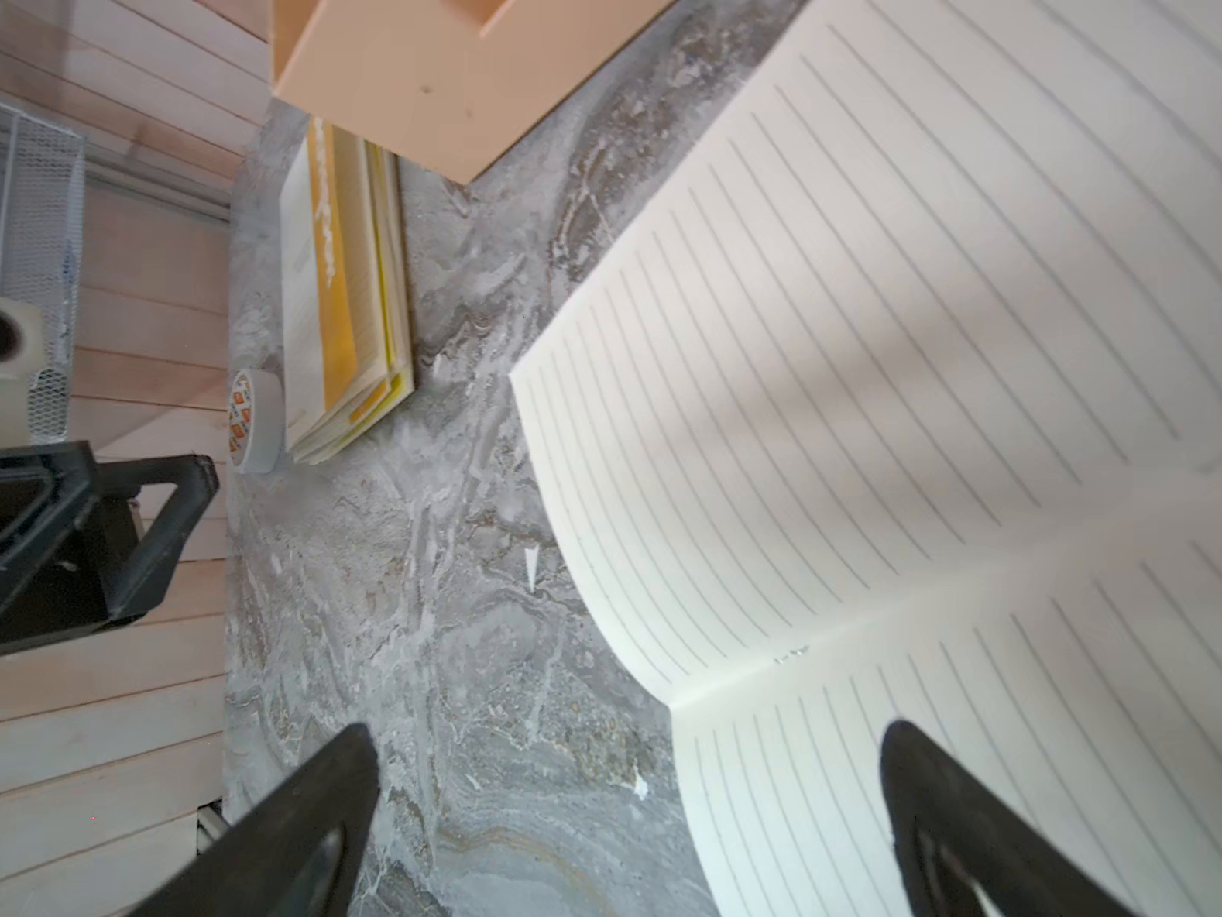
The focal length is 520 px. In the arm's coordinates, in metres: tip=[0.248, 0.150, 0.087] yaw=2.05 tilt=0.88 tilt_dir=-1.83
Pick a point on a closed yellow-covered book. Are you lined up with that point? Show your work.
Closed yellow-covered book: at (345, 282)
Going straight down, the gripper lands at: (813, 661)
Error right in the picture ≈ -0.267 m
Error up in the picture ≈ 0.165 m
Picture right, in the arm's axes = (cos(yaw), sin(yaw)) = (cos(2.05), sin(2.05)) = (-0.461, 0.887)
Picture up, in the arm's axes = (-sin(yaw), cos(yaw)) = (-0.887, -0.461)
Move = error right × picture right + error up × picture up = -0.267 × (-0.461, 0.887) + 0.165 × (-0.887, -0.461) = (-0.023, -0.313) m
Goal = tip + move = (0.248, 0.150) + (-0.023, -0.313) = (0.225, -0.163) m
Distance to move = √((-0.023)² + (-0.313)²) = 0.314 m
Lined up (within 0.02 m)? 0.314 ≥ 0.02, so no
